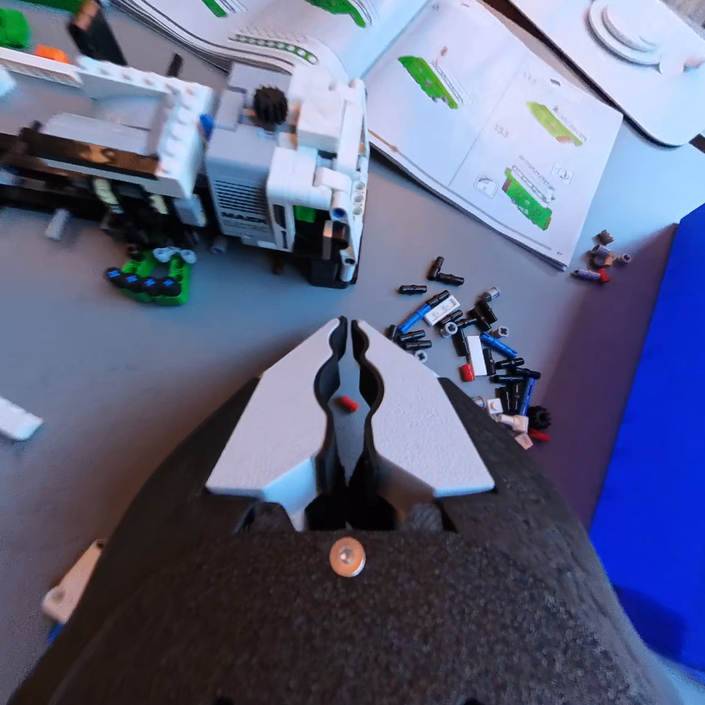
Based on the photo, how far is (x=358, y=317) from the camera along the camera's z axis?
17.3 centimetres

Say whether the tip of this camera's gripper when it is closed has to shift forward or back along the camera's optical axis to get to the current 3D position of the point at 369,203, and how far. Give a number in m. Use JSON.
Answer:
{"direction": "forward", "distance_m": 0.042}

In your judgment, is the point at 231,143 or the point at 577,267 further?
the point at 577,267

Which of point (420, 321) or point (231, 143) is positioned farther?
point (420, 321)

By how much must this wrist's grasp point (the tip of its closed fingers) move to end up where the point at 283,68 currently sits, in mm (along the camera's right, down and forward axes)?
(-42, -160, 31)

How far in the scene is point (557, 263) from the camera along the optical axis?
0.20 m

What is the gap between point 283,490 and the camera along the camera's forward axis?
65 mm

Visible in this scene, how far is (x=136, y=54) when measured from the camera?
197mm

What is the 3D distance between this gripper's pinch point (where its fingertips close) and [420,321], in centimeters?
4.9

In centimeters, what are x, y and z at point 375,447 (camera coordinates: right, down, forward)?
(0.6, 2.3, 7.3)

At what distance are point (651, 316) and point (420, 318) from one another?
170 millimetres

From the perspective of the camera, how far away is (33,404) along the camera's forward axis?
138mm

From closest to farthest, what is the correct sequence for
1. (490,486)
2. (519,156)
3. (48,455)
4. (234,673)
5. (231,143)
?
1. (234,673)
2. (490,486)
3. (231,143)
4. (48,455)
5. (519,156)

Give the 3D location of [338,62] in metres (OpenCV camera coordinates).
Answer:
(-0.009, -0.189, 0.193)

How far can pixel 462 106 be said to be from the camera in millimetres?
219

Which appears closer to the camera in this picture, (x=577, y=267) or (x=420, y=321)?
(x=420, y=321)

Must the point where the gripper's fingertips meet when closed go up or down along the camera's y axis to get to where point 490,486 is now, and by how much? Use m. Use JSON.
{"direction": "down", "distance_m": 0.044}

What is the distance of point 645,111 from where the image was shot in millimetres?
255

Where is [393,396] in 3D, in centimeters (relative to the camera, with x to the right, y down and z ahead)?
(1.2, 1.3, 8.9)

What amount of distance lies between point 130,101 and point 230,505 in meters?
0.16

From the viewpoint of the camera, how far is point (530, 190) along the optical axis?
0.21 m

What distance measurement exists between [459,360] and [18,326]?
0.23 metres

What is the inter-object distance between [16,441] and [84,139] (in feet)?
0.43

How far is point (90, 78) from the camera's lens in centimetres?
11.6

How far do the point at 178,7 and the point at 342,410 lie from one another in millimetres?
299

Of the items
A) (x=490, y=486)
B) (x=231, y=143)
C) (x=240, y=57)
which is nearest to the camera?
(x=490, y=486)

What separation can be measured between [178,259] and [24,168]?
0.08 meters
